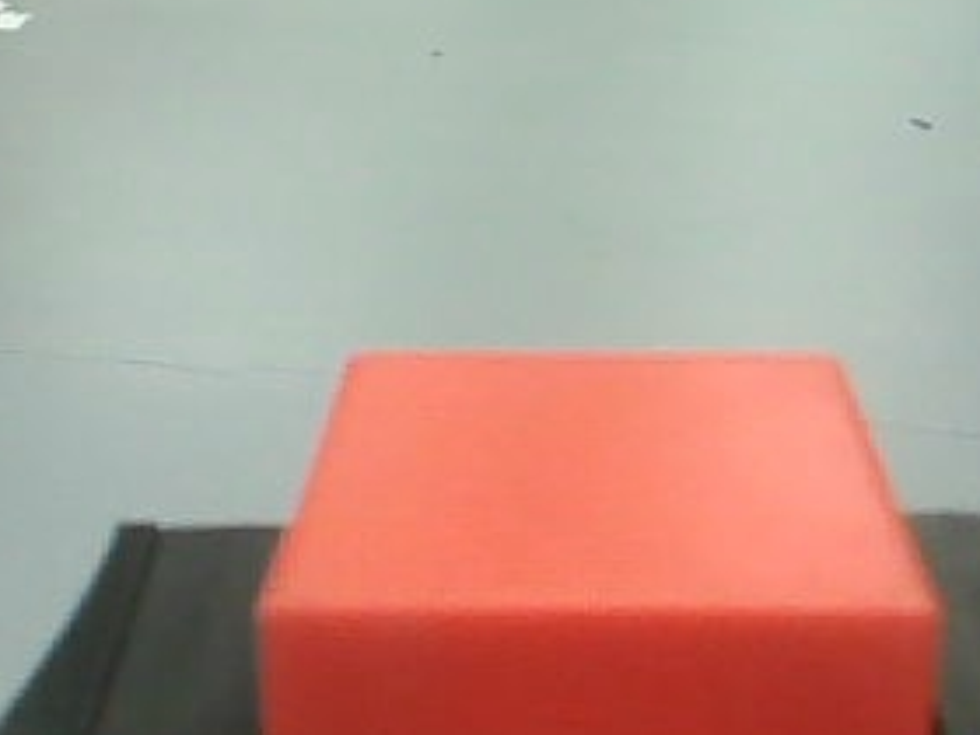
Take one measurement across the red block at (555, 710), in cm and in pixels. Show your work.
Actual size ≈ 3.3 cm
Edges: (264, 710), (932, 710)
Size in pixels = 932 - 264 = 668 px
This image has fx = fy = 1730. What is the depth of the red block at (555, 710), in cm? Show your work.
Depth = focal length × actual size / size in pixels = 1730 × 3.3 / 668 = 8.5 cm
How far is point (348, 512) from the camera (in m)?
0.09
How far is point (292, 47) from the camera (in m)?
2.58
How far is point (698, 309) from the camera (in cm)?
194.5
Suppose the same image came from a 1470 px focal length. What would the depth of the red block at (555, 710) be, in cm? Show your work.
Depth = focal length × actual size / size in pixels = 1470 × 3.3 / 668 = 7.3 cm
